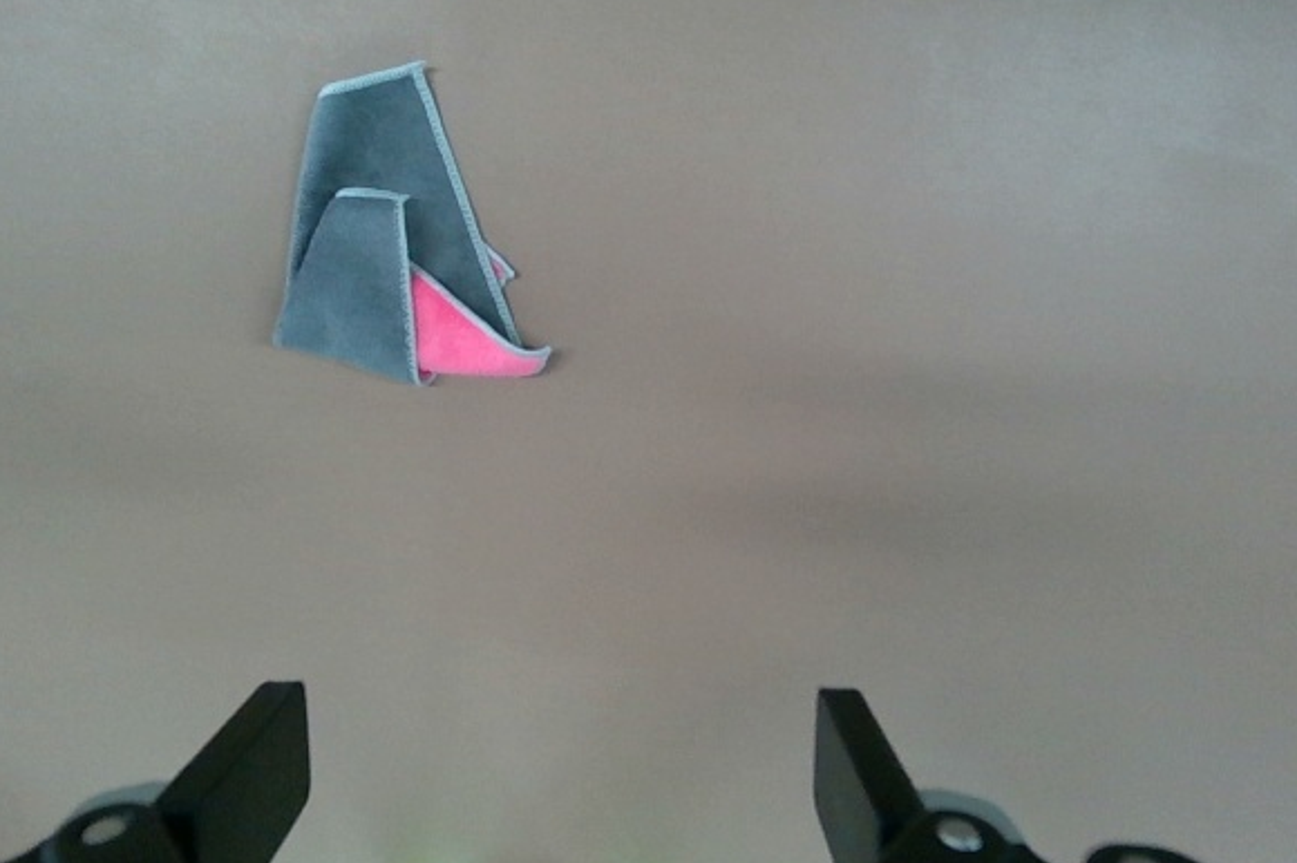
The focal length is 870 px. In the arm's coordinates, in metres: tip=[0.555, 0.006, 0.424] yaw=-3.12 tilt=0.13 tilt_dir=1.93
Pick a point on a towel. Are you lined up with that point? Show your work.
Towel: at (394, 280)
Spot straight below the gripper: (577, 331)
Offset right in the picture ≈ -0.111 m
Offset up in the picture ≈ 0.039 m
Picture right, in the arm's axes = (cos(yaw), sin(yaw)) = (cos(-3.12), sin(-3.12)) = (-1.000, -0.022)
Picture up, in the arm's axes = (-sin(yaw), cos(yaw)) = (0.022, -1.000)
Move = offset right × picture right + offset up × picture up = -0.111 × (-1.000, -0.022) + 0.039 × (0.022, -1.000) = (0.112, -0.037) m
Goal = tip + move = (0.555, 0.006) + (0.112, -0.037) = (0.667, -0.031) m
Distance to move = √(0.112² + (-0.037)²) = 0.118 m
Lined up (within 0.02 m)? 0.118 ≥ 0.02, so no
